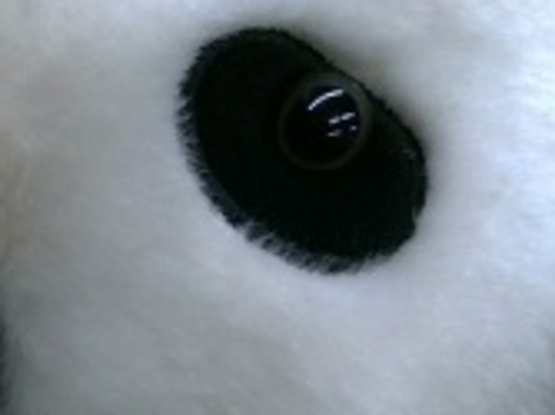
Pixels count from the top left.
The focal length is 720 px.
> How far off is the point at (207, 147) from whoever took this picture?
7.4 cm.
> What's the depth of the point at (164, 237) in this frame?
7.2 cm.
> Depth of the point at (337, 224) from the viewer?
7.5 cm.
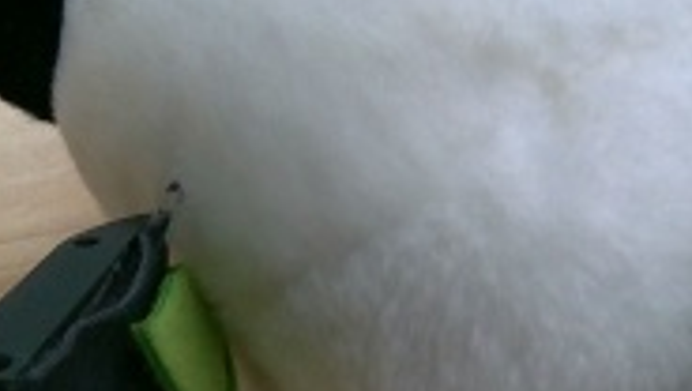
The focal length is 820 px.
> How far off is the point at (163, 152) from whoever took this picture?
10.0 cm.
> What's the depth of the point at (449, 201) in this frame?
9.2 cm.
> Depth of the point at (238, 295) from the viewer?
9.2 cm.
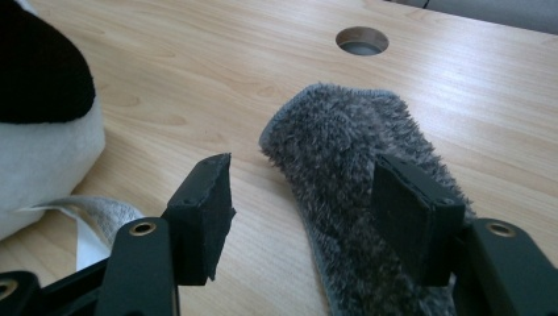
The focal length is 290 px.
> How far off is the point at (525, 107) from whoever took this picture?
21.3 cm.
> What's the depth of the point at (274, 190) in this frame?
18.1 cm.
> Depth of the point at (188, 49) from the viewer?
27.7 cm.
